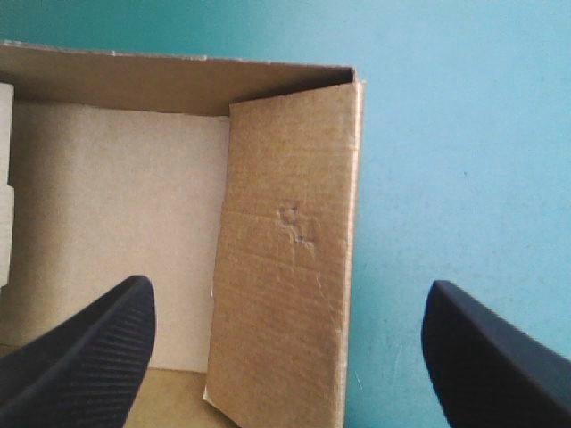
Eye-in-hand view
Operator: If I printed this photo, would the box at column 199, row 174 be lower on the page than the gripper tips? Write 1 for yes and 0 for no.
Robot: 0
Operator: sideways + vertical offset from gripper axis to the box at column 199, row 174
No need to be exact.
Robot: left by 6 centimeters / down by 3 centimeters
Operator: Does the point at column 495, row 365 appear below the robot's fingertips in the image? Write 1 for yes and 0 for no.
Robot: 1
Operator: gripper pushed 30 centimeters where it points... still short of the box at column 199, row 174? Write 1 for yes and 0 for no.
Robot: 0
